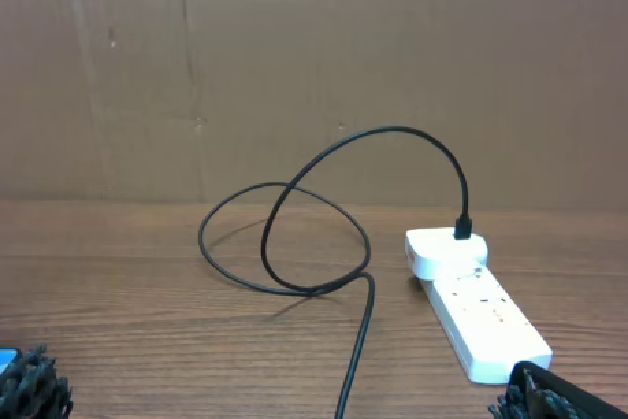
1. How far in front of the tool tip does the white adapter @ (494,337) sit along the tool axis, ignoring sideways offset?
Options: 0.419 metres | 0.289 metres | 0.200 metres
0.200 metres
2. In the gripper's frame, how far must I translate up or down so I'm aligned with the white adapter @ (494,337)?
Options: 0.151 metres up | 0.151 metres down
0.151 metres down
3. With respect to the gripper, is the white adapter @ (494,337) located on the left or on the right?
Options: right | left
right
